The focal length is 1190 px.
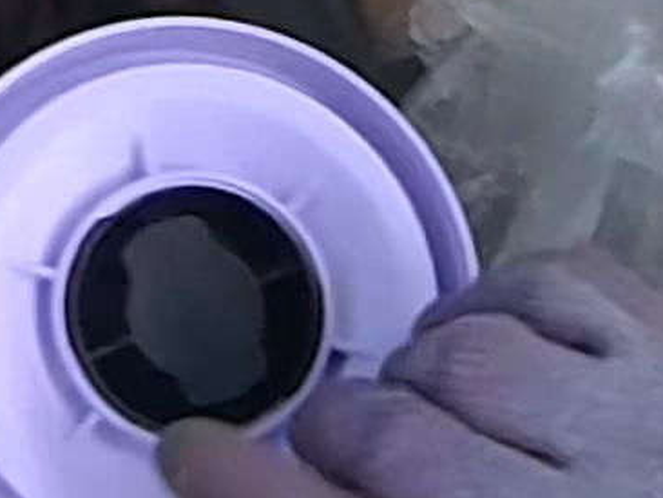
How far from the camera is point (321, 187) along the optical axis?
28.0 centimetres

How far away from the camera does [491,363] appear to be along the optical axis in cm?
22.1

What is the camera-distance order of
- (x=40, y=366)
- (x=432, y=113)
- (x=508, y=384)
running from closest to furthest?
(x=508, y=384) → (x=40, y=366) → (x=432, y=113)

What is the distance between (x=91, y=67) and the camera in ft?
0.871

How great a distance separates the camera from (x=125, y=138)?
26.9cm

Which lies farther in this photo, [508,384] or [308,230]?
[308,230]

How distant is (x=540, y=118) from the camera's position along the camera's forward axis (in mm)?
683

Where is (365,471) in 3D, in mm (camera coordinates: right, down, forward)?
(6, 41, 218)

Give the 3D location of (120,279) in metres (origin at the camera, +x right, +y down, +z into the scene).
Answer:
(-0.047, 0.007, 0.262)

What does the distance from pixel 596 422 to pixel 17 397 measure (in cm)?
11.9

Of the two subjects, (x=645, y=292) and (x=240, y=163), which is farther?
(x=240, y=163)

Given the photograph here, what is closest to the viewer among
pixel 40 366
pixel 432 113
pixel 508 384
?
pixel 508 384

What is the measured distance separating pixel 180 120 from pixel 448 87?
44.2cm

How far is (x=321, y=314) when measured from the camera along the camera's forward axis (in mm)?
274

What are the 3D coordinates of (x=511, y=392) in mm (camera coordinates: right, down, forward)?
(32, 26, 222)

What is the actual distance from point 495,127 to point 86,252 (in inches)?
18.45

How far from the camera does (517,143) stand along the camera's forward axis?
2.293 feet

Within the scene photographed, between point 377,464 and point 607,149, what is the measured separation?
405mm

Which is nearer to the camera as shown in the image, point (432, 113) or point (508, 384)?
point (508, 384)

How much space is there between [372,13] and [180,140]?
0.418 meters

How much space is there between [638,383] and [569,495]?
2.5 centimetres

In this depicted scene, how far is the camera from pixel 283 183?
27.8 centimetres

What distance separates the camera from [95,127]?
10.47 inches
